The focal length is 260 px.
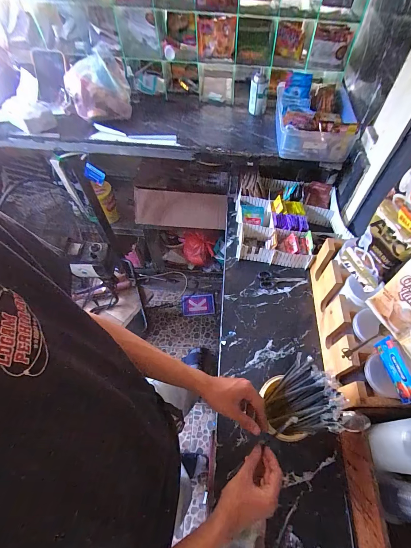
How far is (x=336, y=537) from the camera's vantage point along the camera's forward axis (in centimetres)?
46.5

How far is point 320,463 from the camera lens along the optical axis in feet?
1.798

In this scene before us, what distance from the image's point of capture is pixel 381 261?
1.315 ft

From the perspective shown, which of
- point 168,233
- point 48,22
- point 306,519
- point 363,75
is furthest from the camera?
point 168,233

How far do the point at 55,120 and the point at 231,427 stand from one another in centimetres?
112.7

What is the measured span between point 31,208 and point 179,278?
787mm

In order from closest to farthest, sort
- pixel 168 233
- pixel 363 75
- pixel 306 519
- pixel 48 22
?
1. pixel 306 519
2. pixel 363 75
3. pixel 48 22
4. pixel 168 233

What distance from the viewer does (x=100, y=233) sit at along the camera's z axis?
128.7 centimetres

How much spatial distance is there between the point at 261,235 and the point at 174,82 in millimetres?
714

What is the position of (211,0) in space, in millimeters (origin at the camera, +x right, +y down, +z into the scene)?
(30, -837, 945)

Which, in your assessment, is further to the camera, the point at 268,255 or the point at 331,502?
the point at 268,255

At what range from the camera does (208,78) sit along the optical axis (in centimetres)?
132.3

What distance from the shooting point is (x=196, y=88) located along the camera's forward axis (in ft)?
3.882

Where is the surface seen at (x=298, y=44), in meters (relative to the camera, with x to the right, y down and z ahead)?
(0.311, -0.726, 0.929)

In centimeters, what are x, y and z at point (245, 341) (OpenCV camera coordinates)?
(11.8, 20.2, 72.9)

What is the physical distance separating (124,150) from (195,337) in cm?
94.7

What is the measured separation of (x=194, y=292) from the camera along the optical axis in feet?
5.336

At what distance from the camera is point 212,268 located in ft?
5.329

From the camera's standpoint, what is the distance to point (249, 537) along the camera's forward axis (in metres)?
0.465

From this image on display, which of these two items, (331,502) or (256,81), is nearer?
(331,502)

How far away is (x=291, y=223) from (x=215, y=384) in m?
0.626

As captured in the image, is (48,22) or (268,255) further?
(48,22)

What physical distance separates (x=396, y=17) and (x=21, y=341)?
4.043ft
